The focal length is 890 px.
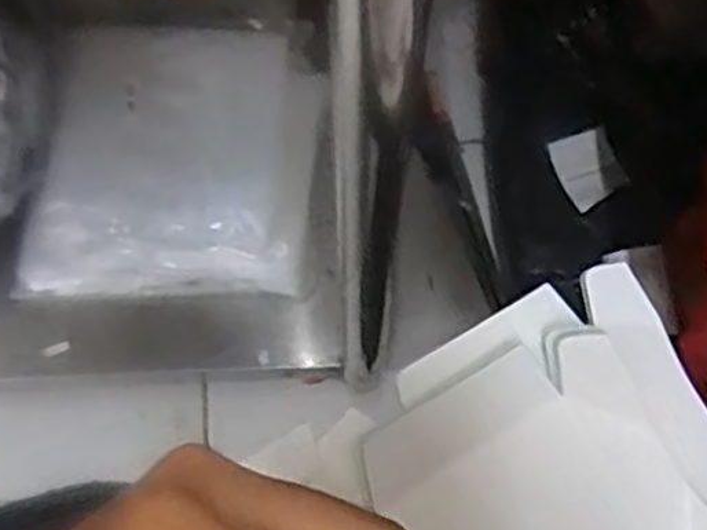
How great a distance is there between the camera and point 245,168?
2.676ft

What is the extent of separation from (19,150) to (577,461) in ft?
1.842

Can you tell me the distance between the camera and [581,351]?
44.0 centimetres

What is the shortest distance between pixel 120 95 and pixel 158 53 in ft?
0.197

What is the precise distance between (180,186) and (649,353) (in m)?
0.483

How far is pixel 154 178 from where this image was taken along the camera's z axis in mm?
807

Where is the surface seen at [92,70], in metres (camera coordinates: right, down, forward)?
(-0.244, -0.182, 0.825)

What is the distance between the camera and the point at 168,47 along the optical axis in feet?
2.805

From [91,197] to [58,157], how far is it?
5.2cm

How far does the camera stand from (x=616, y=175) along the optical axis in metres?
0.915

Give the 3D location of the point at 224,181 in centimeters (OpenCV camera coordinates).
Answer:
(-11.8, -7.7, 81.0)

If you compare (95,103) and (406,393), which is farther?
(95,103)

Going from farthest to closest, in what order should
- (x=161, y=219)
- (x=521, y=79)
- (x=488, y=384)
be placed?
(x=521, y=79) > (x=161, y=219) > (x=488, y=384)

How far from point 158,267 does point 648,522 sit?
0.522 meters

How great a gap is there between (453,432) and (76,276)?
511mm

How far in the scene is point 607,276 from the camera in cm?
46.2

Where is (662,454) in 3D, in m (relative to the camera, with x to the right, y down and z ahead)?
(0.153, 0.094, 0.442)

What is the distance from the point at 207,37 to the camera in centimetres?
86.4

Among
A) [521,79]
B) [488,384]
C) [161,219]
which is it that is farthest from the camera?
[521,79]

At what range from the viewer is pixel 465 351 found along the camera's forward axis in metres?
0.447

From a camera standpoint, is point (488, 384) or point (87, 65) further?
point (87, 65)

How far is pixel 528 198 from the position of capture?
93.1 centimetres

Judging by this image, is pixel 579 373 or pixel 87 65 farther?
pixel 87 65
